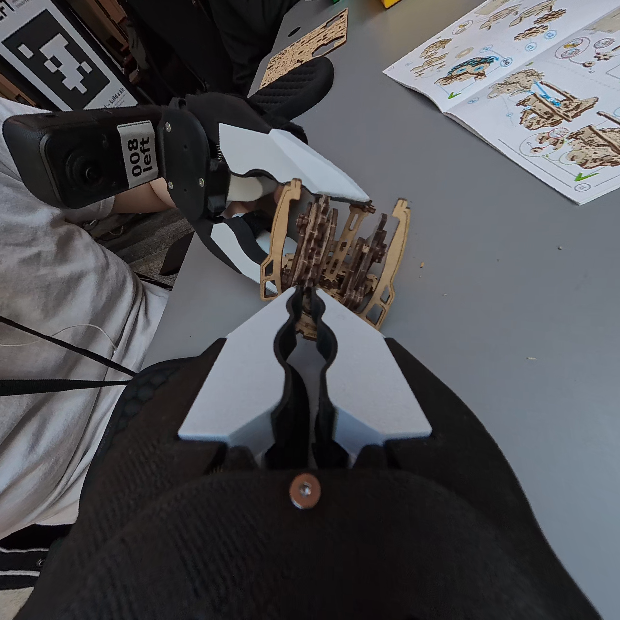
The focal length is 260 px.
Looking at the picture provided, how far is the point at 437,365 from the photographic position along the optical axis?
0.467ft

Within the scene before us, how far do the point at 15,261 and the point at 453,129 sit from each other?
42.5cm

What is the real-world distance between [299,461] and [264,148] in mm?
176

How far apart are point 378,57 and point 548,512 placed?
1.595 ft

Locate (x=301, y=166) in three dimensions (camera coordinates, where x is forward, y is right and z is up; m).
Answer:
(0.138, -0.005, 0.077)

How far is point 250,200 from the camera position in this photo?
208mm

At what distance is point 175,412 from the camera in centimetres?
6.9

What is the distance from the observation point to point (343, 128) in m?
0.30

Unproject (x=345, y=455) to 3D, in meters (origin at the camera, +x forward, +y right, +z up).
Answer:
(0.142, 0.019, -0.079)

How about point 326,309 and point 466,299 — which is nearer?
point 326,309

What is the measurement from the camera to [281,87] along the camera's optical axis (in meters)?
0.41

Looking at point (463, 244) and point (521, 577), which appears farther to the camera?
point (463, 244)

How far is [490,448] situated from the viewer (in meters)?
0.06

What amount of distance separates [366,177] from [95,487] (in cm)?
26.8

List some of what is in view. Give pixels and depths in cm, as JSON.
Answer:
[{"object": "open instruction booklet", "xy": [520, 100], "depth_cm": 19.9}, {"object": "punched wooden sheet", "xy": [305, 46], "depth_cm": 50.7}, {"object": "model", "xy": [338, 255], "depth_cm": 15.1}]

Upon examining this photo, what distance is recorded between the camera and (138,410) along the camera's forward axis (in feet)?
0.67

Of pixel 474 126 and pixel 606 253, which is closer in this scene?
pixel 606 253

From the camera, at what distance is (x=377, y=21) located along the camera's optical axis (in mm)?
410
